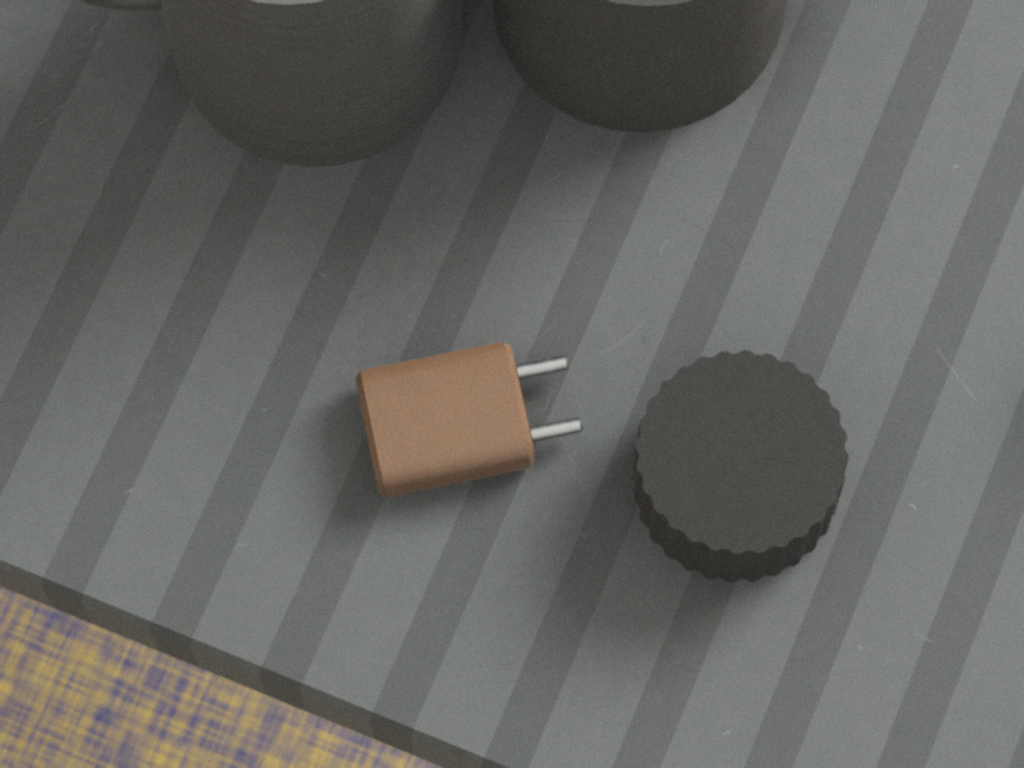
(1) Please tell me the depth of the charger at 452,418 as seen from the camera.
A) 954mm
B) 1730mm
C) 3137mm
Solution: A
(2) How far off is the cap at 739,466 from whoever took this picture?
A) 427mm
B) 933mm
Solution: B
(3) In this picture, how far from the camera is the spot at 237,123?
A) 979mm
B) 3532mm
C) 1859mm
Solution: A
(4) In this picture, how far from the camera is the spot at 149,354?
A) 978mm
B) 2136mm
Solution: A
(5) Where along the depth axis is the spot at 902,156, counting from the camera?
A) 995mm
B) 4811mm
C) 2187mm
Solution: A
